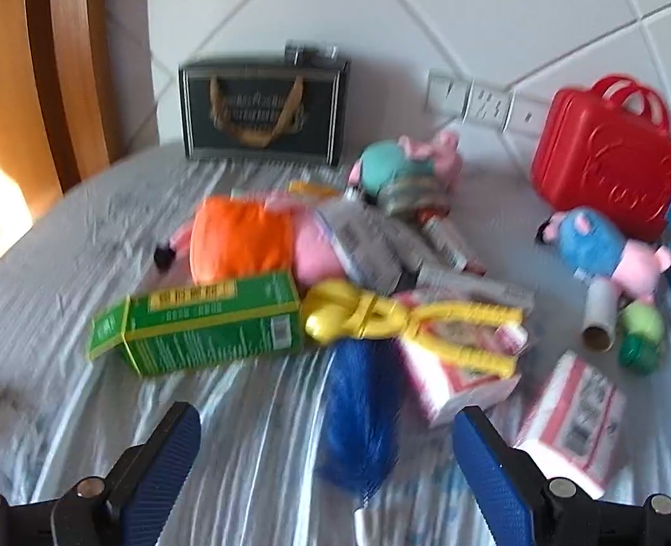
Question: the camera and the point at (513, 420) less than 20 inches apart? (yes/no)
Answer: yes

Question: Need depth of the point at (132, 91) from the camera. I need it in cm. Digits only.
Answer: 67.2

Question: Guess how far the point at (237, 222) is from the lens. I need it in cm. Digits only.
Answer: 36.5

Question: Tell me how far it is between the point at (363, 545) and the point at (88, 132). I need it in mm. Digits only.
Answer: 808

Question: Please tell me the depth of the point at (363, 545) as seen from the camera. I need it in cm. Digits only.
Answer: 22.4

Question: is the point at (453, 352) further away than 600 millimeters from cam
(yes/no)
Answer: no

